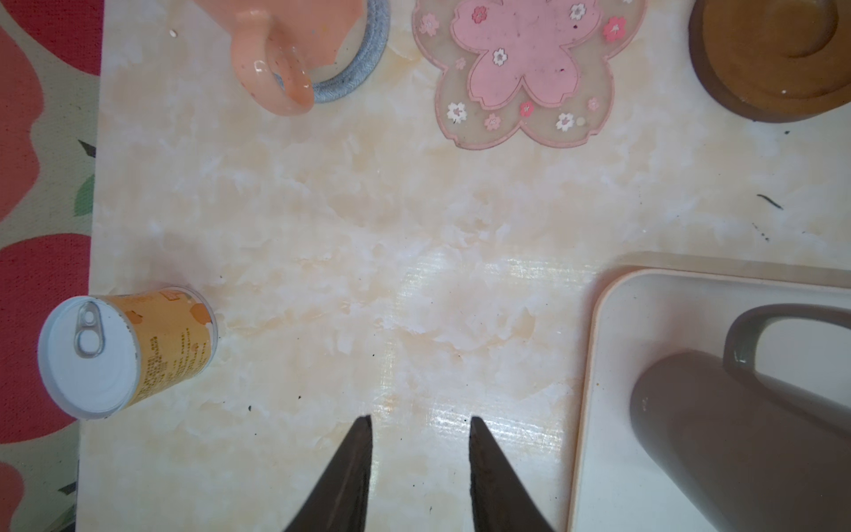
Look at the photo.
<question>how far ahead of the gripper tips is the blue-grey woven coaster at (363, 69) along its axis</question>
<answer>Approx. 7.5 inches.</answer>
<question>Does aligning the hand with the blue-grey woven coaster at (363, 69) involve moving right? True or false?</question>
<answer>False.</answer>
